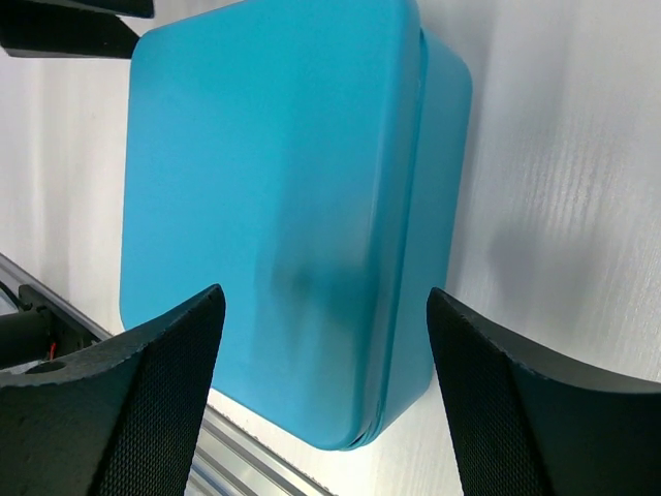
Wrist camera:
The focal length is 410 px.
**Question:** What's the distance from my viewpoint to point (331, 156)?
**Answer:** about 5.9 inches

**Question:** Could you estimate how far point (94, 378) is from the camera?
**Answer:** about 2.7 inches

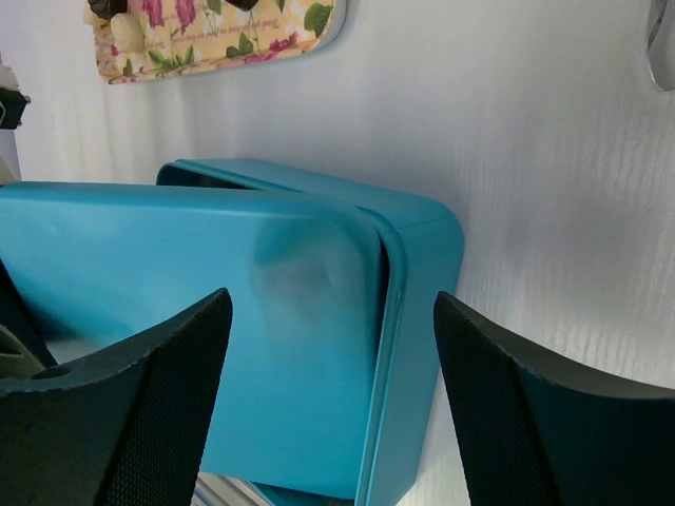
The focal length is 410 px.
**Question:** What's the distance from my viewpoint to point (519, 76)?
**Answer:** about 6.6 inches

**Question:** Could you estimate how far point (638, 207) is from the camera?
**Answer:** about 5.8 inches

